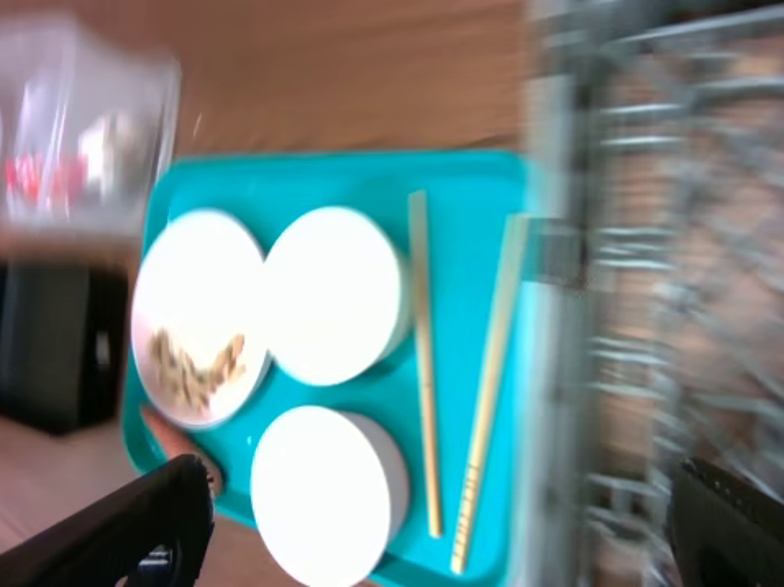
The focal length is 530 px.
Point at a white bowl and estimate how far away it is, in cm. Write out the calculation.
Pixel: (197, 299)
Endpoints: (191, 212), (204, 427)
Size in pixels = sqrt((204 - 191)^2 + (427 - 212)^2) = 215 px
True size ≈ 19.4 cm
Depth = focal length * true size / size in pixels = 530 * 19.4 / 215 = 47.8 cm
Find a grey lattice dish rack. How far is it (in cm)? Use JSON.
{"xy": [750, 135], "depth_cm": 28.5}
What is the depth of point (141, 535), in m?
0.074
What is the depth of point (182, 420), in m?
0.470
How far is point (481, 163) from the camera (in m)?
0.356
